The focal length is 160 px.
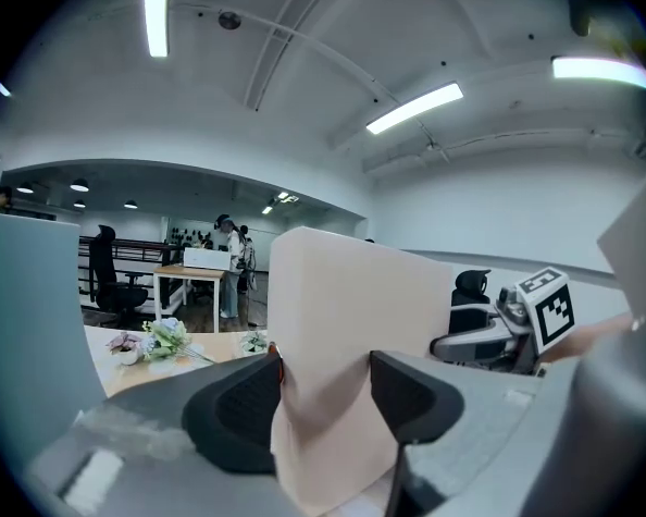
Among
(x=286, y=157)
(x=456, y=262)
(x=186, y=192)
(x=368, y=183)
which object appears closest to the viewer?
(x=456, y=262)

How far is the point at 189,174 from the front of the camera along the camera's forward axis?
4096mm

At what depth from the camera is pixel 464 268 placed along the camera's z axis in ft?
6.388

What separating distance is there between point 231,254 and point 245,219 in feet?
13.448

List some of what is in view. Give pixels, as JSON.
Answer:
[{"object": "beige box", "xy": [351, 314]}]

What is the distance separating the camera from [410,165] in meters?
2.714

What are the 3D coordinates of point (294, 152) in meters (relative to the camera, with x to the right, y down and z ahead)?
(-0.482, -1.780, 2.523)

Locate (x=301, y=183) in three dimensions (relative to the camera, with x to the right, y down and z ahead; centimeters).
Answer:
(-35.2, -125.7, 263.4)

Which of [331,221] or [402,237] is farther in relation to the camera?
[331,221]

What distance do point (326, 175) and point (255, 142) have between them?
133.4 centimetres

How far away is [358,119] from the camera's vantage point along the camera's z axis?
2192 mm

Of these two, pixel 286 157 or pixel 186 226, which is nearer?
pixel 286 157

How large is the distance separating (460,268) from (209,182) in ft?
22.888

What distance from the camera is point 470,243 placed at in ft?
6.113

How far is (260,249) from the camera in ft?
19.123

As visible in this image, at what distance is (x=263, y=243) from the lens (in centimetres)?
585.3

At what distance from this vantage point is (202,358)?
34.5cm

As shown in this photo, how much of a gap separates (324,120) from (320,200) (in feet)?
4.677
